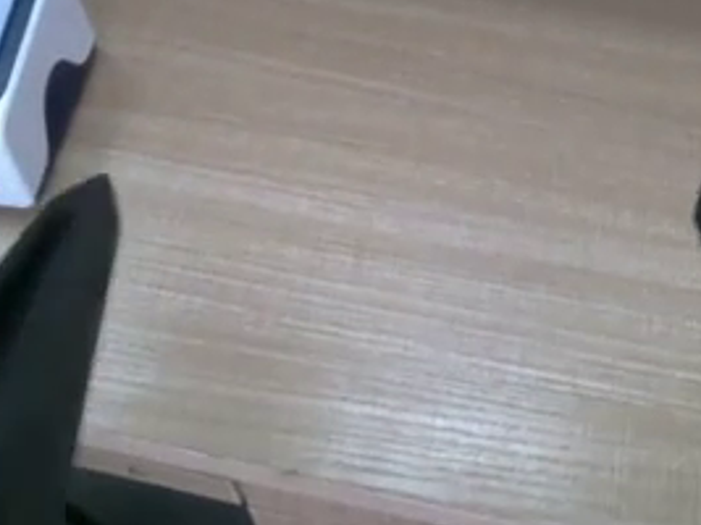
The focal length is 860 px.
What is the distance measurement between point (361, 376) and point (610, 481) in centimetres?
11.2

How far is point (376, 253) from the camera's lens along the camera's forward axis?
1.324 feet

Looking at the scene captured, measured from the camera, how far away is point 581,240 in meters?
0.41

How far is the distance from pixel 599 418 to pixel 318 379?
121mm

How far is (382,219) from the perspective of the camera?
0.41 metres

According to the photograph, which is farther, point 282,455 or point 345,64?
point 345,64

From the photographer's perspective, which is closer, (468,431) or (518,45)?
(468,431)

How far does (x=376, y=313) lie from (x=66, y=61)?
200 millimetres

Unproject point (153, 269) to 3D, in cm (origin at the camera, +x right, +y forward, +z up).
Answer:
(-9.1, 39.6, -0.3)

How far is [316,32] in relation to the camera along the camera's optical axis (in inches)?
18.47

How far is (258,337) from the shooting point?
15.02 inches

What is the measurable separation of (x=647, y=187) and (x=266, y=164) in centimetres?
18.8

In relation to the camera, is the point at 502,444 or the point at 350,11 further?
the point at 350,11

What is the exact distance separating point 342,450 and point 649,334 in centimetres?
14.8

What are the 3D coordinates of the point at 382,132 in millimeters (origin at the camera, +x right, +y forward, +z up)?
(16, 437, 66)

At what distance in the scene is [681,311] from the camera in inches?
15.55

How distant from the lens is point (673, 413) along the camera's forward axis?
1.222 feet

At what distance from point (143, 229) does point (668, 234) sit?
9.86 inches

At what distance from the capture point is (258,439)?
360mm

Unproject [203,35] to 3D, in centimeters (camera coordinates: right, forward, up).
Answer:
(-8.1, 46.8, 12.4)

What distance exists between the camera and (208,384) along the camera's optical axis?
370 millimetres
